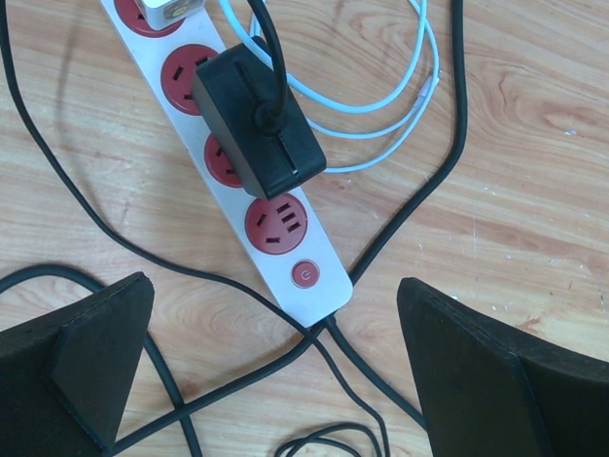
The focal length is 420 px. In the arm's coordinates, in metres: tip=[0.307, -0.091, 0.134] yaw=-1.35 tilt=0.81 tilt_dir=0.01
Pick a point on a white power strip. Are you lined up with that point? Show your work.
White power strip: pixel (303, 272)
Spot straight below the gripper: (242, 246)
Offset right in the picture ≈ 0.036 m
Offset up in the picture ≈ -0.016 m
Picture right, in the arm's axes = (cos(yaw), sin(yaw)) = (cos(-1.35), sin(-1.35)) = (0.219, -0.976)
Picture up, in the arm's axes = (-sin(yaw), cos(yaw)) = (0.976, 0.219)
Move = offset right × picture right + offset up × picture up = 0.036 × (0.219, -0.976) + (-0.016) × (0.976, 0.219) = (-0.008, -0.039) m
New position = tip + move = (0.307, -0.091) + (-0.008, -0.039) = (0.299, -0.130) m
Length of the move = √((-0.008)² + (-0.039)²) = 0.040 m
Lined up (within 0.02 m)? 0.040 ≥ 0.02, so no
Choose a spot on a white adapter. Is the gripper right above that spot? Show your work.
White adapter: pixel (168, 14)
Spot straight below the gripper: (242, 246)
Offset right in the picture ≈ -0.040 m
Offset up in the picture ≈ 0.115 m
Picture right, in the arm's axes = (cos(yaw), sin(yaw)) = (cos(-1.35), sin(-1.35)) = (0.219, -0.976)
Picture up, in the arm's axes = (-sin(yaw), cos(yaw)) = (0.976, 0.219)
Move = offset right × picture right + offset up × picture up = -0.040 × (0.219, -0.976) + 0.115 × (0.976, 0.219) = (0.103, 0.064) m
New position = tip + move = (0.307, -0.091) + (0.103, 0.064) = (0.410, -0.027) m
Length of the move = √(0.103² + 0.064²) = 0.121 m
Lined up (within 0.02 m)? 0.121 ≥ 0.02, so no
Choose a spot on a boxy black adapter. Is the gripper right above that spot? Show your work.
Boxy black adapter: pixel (268, 143)
Spot straight below the gripper: (242, 246)
Offset right in the picture ≈ 0.002 m
Offset up in the picture ≈ 0.051 m
Picture right, in the arm's axes = (cos(yaw), sin(yaw)) = (cos(-1.35), sin(-1.35)) = (0.219, -0.976)
Picture up, in the arm's axes = (-sin(yaw), cos(yaw)) = (0.976, 0.219)
Move = offset right × picture right + offset up × picture up = 0.002 × (0.219, -0.976) + 0.051 × (0.976, 0.219) = (0.050, 0.009) m
New position = tip + move = (0.307, -0.091) + (0.050, 0.009) = (0.357, -0.082) m
Length of the move = √(0.050² + 0.009²) = 0.051 m
Lined up (within 0.02 m)? 0.051 ≥ 0.02, so no
